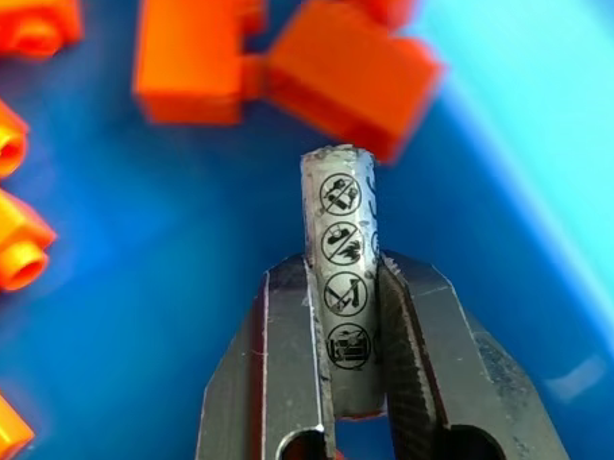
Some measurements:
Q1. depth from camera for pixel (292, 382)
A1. 6.2 cm from the camera.

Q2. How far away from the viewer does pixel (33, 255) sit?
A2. Depth: 10.2 cm.

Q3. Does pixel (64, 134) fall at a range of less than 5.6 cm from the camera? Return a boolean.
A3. False

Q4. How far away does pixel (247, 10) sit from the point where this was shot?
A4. Its depth is about 11.4 cm.

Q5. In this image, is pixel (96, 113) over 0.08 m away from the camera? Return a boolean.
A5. True

